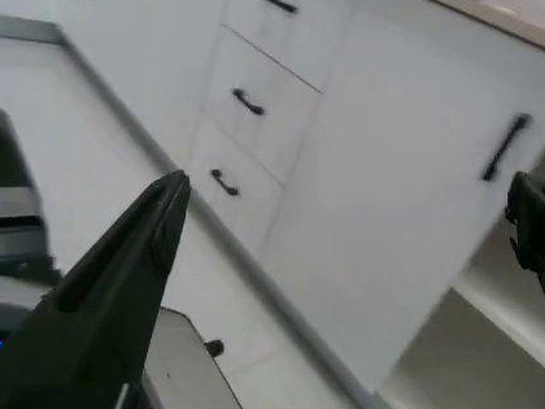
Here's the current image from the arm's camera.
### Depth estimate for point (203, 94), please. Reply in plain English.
The z-distance from the camera to point (203, 94) is 43.2 inches.

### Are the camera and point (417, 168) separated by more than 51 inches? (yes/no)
No.

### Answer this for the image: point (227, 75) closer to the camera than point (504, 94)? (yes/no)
No.

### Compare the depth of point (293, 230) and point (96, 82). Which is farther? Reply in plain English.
Between point (96, 82) and point (293, 230), the one that lies farther from the camera is point (96, 82).

